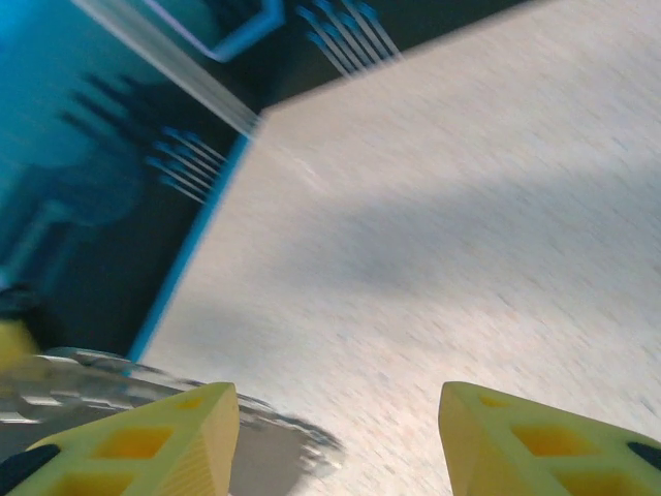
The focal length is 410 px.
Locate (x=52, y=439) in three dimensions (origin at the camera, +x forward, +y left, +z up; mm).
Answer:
(67, 47, -32)

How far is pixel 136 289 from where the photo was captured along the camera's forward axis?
0.791m

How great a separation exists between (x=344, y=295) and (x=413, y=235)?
0.328 ft

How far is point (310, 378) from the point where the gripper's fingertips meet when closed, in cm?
34.5

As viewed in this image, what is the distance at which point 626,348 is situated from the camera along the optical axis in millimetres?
252

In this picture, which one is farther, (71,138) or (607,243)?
(71,138)

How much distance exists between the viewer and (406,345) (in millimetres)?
362

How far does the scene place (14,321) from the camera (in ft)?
0.539

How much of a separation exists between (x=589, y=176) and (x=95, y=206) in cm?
76.5

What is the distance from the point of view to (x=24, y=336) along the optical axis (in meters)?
0.163

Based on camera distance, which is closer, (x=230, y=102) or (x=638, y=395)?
(x=638, y=395)

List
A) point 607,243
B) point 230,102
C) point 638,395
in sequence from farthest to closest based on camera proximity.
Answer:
point 230,102
point 607,243
point 638,395

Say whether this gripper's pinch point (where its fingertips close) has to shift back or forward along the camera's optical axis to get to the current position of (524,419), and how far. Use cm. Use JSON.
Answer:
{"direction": "back", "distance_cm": 2.2}

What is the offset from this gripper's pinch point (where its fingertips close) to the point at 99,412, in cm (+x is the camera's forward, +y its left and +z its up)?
(5.0, 8.4, -2.3)

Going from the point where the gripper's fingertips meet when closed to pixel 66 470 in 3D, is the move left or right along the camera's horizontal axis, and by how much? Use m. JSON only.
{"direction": "left", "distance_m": 0.040}

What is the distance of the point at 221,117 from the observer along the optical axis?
893 mm

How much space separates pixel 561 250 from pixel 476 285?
70 mm

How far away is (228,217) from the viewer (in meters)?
0.751

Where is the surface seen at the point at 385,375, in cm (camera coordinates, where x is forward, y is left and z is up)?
(36.2, -4.8, -11.1)

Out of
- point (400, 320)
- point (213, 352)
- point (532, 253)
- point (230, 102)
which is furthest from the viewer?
point (230, 102)

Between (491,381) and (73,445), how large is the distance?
11.44 inches

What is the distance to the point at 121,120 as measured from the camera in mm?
762

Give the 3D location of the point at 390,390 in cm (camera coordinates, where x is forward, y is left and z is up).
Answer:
(35.2, -5.1, -12.0)

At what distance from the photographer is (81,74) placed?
0.717m

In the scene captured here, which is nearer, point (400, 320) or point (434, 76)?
point (400, 320)

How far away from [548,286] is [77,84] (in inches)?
31.88

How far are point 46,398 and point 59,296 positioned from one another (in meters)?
0.687
